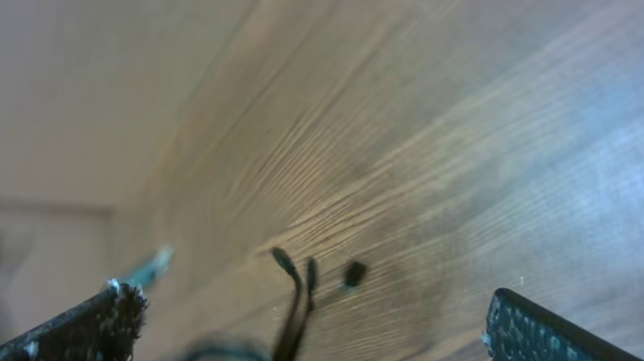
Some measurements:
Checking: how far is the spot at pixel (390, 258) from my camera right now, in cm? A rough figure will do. I'd estimate 32 cm.
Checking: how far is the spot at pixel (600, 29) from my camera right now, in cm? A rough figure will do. I'd estimate 23 cm.
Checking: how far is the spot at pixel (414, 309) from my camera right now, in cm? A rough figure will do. I'd estimate 30 cm.
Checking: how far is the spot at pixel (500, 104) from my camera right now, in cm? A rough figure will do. I'd estimate 27 cm.
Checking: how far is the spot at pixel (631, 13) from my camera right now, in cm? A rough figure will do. I'd estimate 22 cm.
